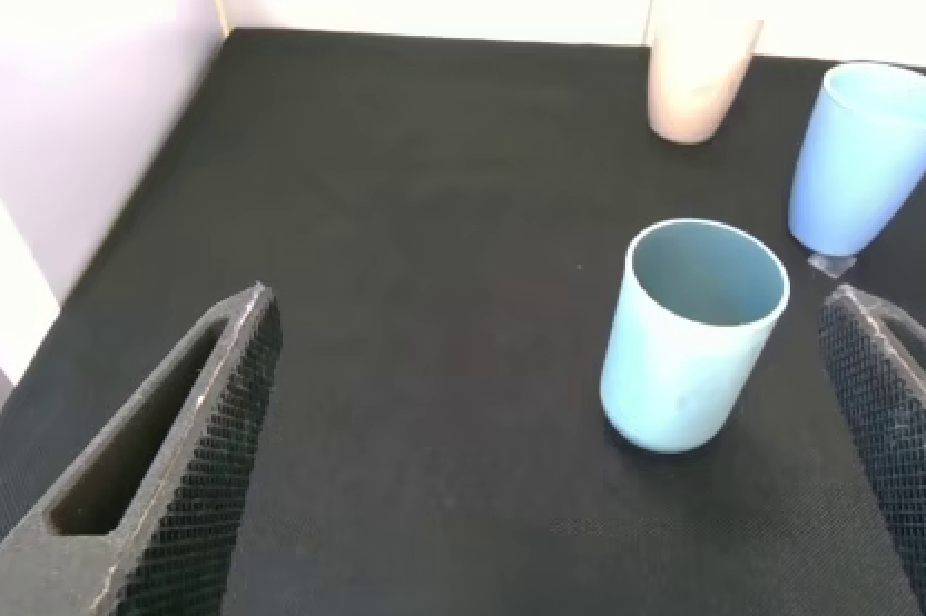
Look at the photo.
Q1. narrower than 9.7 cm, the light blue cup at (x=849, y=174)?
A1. yes

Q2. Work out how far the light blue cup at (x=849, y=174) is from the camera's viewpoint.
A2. approximately 42.3 cm

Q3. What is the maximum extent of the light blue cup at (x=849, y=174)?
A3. approximately 11.7 cm

